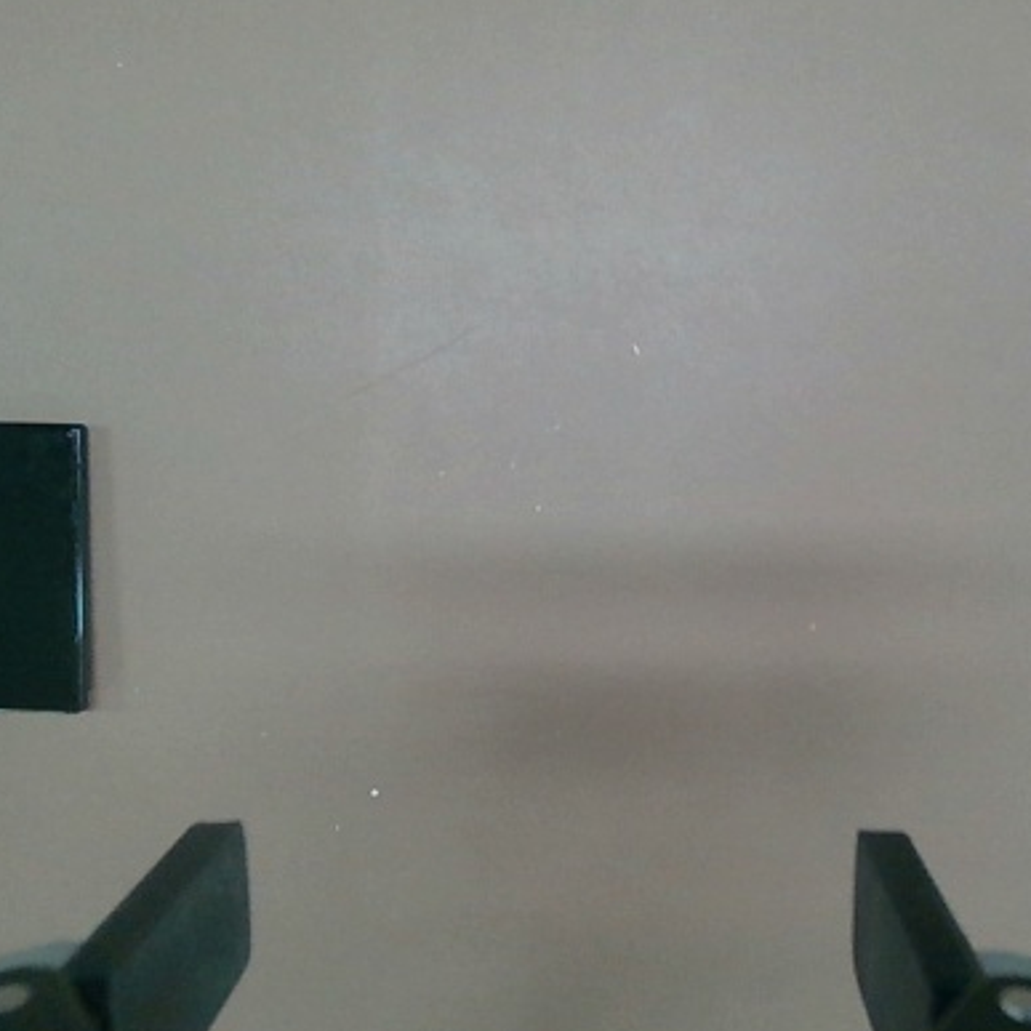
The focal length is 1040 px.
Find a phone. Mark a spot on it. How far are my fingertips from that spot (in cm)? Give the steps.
Where the fingertips would meet: pixel (562, 853), depth ≈ 16.4 cm
Phone: pixel (17, 475), depth ≈ 54.7 cm
Ahead = object depth − fingertip depth = 54.7 − 16.4 = 38.3 cm
Right of the fingertips ≈ -31.7 cm
Down from the fingertips ≈ -6.1 cm
Straight-line distance = √(ahead² + right² + down²) = √(38.3² + (-31.7)² + (-6.1)²) = 50.1 cm
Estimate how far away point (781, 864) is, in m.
0.57
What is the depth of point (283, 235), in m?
0.54
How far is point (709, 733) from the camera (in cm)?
56.9
